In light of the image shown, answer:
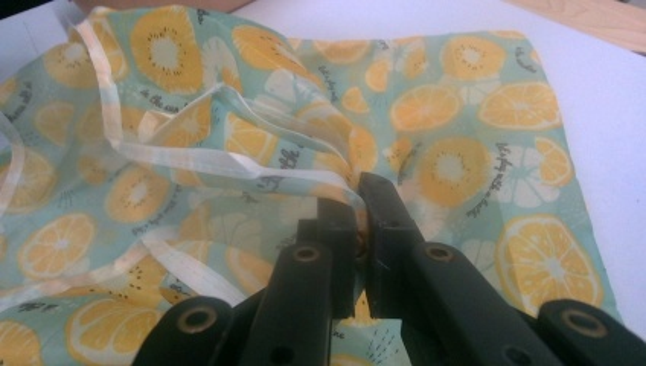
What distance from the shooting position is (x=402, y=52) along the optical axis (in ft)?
0.896

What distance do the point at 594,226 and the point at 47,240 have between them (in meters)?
0.331

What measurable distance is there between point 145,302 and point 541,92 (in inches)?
10.22

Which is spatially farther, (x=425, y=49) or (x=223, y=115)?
(x=425, y=49)

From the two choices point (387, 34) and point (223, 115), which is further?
point (387, 34)

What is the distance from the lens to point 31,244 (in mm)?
206

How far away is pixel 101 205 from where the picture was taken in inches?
8.06

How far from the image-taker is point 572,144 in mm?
225

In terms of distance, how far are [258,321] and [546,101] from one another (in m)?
0.222

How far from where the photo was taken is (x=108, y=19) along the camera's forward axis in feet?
0.579

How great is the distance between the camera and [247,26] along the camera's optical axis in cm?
17.9

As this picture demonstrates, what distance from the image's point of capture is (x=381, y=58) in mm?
275

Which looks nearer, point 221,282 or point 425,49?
point 221,282

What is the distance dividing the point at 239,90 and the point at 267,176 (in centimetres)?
7.3

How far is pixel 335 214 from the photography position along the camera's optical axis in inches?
3.48

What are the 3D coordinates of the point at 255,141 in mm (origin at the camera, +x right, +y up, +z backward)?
(-32, 20, -156)

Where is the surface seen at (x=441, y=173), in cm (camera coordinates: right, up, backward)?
(7.3, 0.6, -20.3)
